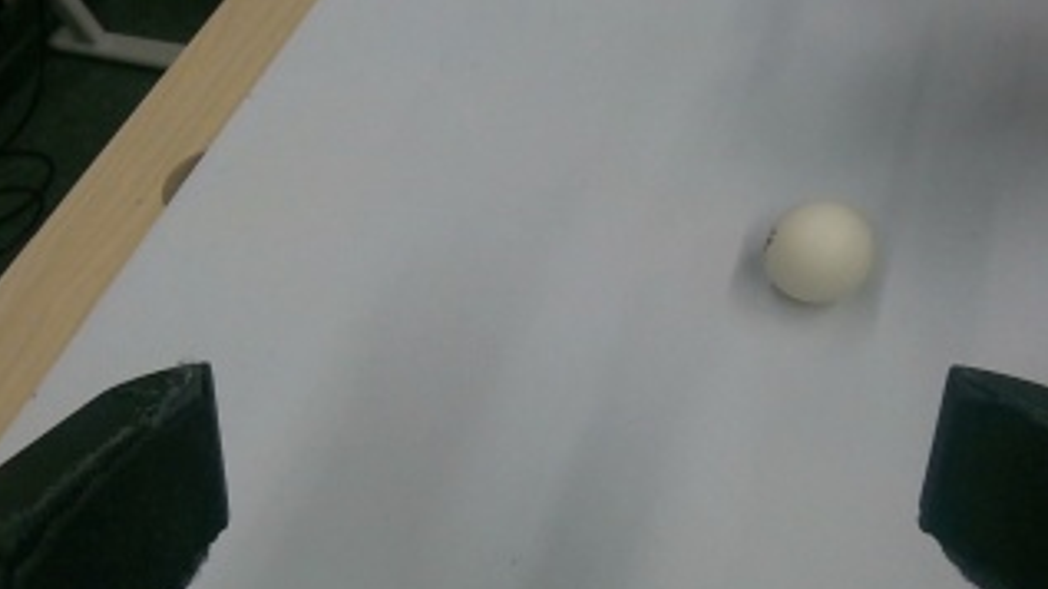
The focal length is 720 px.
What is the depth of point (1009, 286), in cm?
28.5
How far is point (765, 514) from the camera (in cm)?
25.9
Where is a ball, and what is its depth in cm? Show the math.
Pixel: (821, 249)
Edge pixels: (816, 203), (816, 306)
Apparent size = 306 - 203 = 103 px
Physical size: about 3.9 cm
Distance = focal length * physical size / apparent size = 720 * 3.9 / 103 = 27.3 cm
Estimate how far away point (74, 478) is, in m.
0.062
